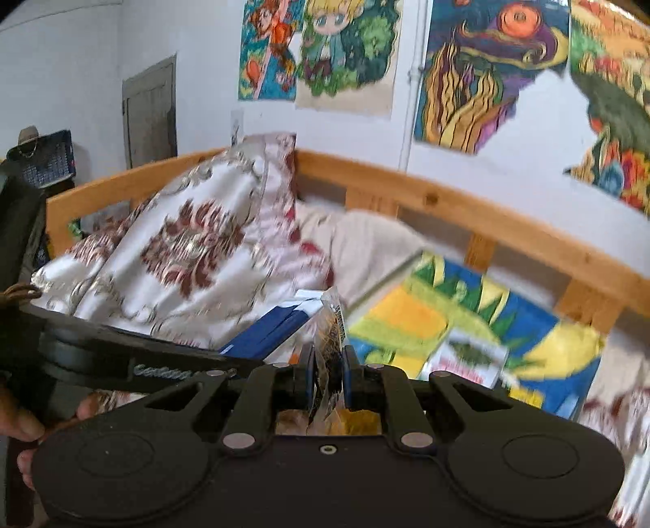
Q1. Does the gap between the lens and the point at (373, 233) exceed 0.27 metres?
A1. Yes.

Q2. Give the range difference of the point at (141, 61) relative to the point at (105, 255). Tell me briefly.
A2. Around 0.723 metres, I think.

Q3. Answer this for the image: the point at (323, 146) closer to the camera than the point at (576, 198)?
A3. No.

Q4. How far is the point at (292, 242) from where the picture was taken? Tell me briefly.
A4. I'd estimate 0.516 metres.

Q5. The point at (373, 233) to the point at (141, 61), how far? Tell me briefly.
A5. It's about 1.664 metres.

